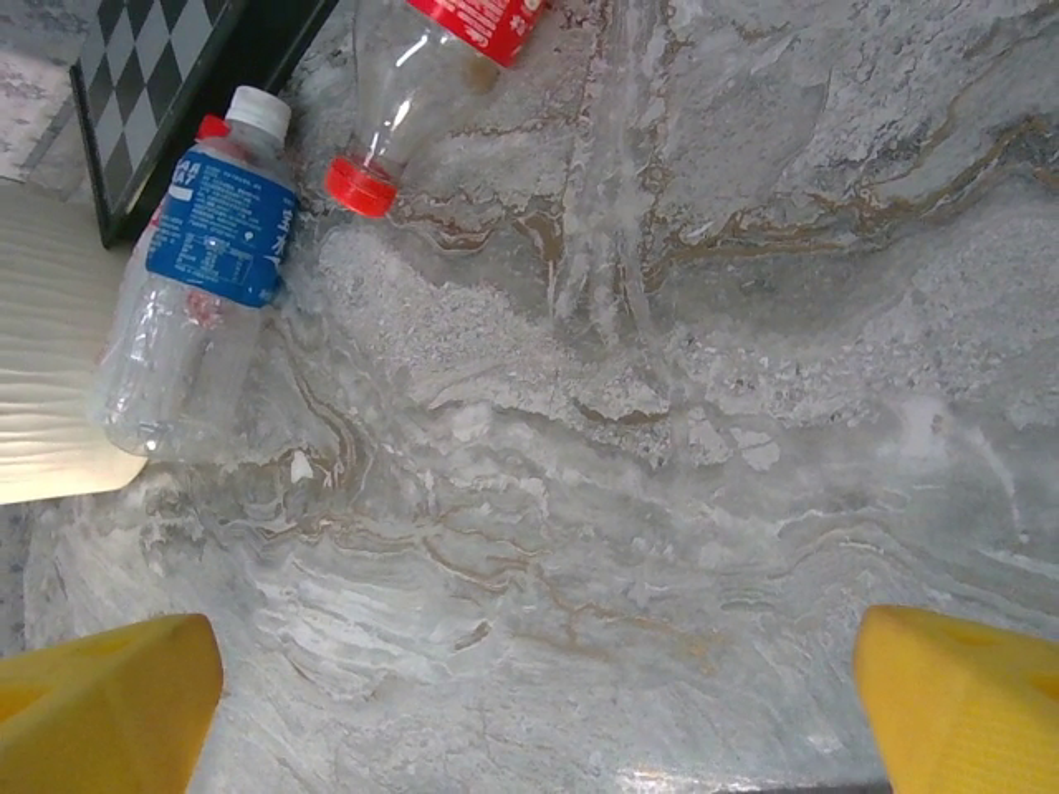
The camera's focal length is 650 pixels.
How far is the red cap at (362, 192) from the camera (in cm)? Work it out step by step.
Physical size: about 2.9 cm
Edges: (328, 173), (389, 207)
Apparent size = sqrt((389 - 328)^2 + (207 - 173)^2) = 70 px
Distance = focal length * physical size / apparent size = 650 * 2.9 / 70 = 26.9 cm
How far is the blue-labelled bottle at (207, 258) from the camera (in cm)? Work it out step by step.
Physical size: about 21.4 cm
Edges: (145, 455), (261, 93)
Apparent size = sqrt((261 - 145)^2 + (455 - 93)^2) = 380 px
Distance = focal length * physical size / apparent size = 650 * 21.4 / 380 = 36.6 cm
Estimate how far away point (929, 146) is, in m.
0.179
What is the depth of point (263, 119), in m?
0.349
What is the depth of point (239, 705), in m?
0.395
